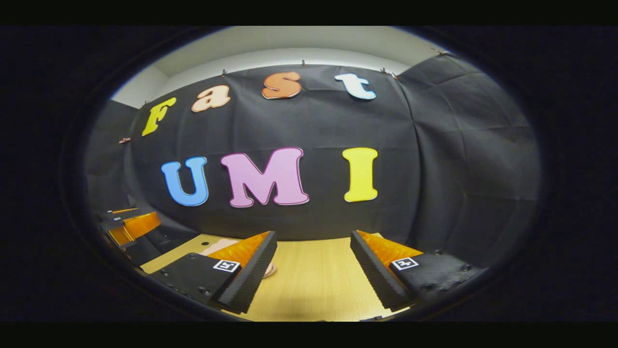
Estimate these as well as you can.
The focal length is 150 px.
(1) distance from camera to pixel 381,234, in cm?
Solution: Approx. 71.9 centimeters
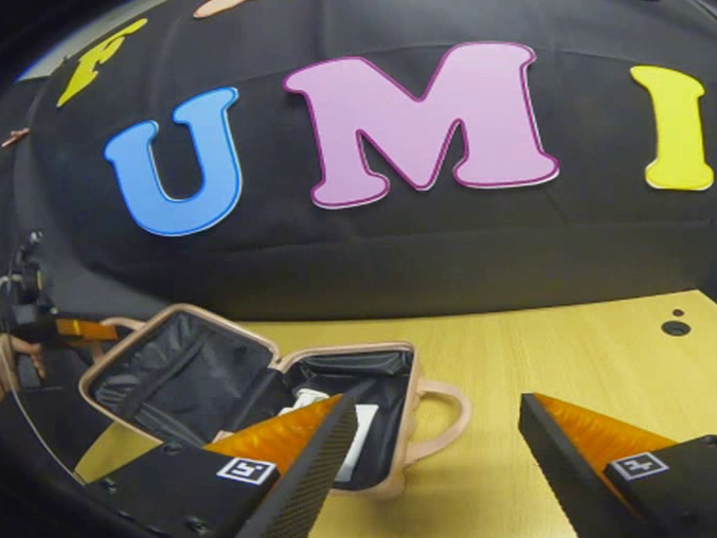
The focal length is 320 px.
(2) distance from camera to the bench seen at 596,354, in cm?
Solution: Approx. 36.6 centimeters
